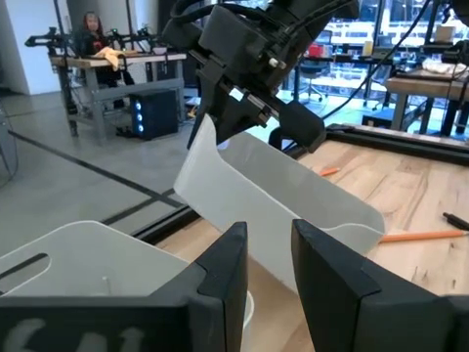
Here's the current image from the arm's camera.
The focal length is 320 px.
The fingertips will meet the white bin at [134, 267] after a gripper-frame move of 10.3 cm left, 11.2 cm down and 13.8 cm forward.
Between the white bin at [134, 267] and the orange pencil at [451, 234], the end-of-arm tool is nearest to the white bin.
